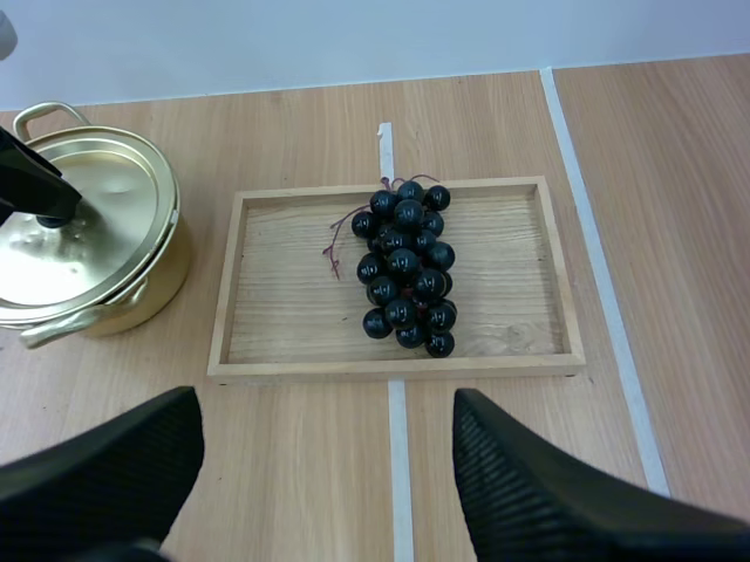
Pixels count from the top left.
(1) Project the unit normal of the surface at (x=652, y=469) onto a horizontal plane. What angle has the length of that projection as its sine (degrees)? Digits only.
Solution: 0
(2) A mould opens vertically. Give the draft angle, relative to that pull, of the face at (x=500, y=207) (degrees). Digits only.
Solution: 89
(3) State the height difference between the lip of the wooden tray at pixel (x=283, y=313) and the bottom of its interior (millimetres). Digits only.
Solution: 16
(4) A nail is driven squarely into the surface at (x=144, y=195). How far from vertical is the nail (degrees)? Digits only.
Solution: 5
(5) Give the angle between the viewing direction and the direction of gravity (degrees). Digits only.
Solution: 27
